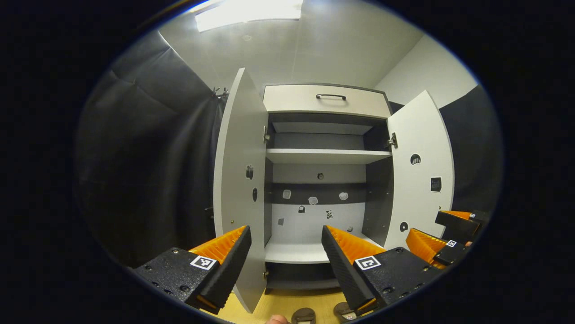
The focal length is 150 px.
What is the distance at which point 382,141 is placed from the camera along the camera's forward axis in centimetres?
50.8

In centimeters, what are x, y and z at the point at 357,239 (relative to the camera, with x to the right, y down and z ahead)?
(6.3, 7.7, 10.1)

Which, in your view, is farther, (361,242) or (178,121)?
(178,121)

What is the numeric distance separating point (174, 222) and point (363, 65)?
7.346 ft

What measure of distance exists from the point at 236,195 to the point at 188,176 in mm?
528

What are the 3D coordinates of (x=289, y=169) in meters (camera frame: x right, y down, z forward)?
(0.010, 0.029, 0.703)

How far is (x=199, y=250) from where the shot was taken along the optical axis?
0.079 metres

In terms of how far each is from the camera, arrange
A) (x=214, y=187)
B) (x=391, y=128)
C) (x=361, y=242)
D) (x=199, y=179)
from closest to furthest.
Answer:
(x=361, y=242)
(x=214, y=187)
(x=391, y=128)
(x=199, y=179)

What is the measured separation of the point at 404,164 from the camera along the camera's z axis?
1.152 ft

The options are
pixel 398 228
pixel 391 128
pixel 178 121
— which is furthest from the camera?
pixel 178 121

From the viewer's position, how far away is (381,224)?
1.477 feet

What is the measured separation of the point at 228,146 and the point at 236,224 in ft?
0.542

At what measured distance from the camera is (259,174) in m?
0.413

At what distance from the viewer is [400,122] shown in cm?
35.3

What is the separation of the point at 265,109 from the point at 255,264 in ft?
1.827

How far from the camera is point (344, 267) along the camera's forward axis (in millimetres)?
68

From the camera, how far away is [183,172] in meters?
0.559

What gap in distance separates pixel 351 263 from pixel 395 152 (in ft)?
1.601

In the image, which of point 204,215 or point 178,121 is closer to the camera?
point 178,121

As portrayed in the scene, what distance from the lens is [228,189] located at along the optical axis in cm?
22.1

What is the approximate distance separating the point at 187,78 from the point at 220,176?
0.714 m

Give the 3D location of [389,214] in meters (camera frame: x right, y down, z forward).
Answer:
(0.385, 0.216, 0.412)

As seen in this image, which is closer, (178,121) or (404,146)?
(404,146)
